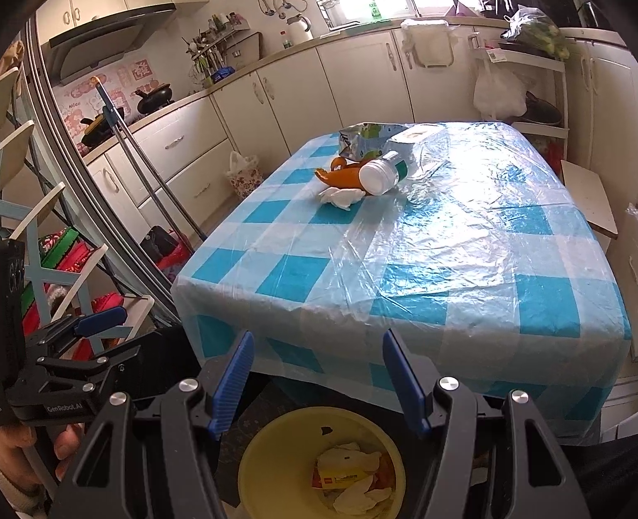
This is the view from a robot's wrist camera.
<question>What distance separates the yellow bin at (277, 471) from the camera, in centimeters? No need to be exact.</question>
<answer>31</answer>
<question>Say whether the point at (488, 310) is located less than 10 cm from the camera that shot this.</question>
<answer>No</answer>
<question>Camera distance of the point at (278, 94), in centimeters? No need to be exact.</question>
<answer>117</answer>
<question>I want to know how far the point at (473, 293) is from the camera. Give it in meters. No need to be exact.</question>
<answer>0.16</answer>
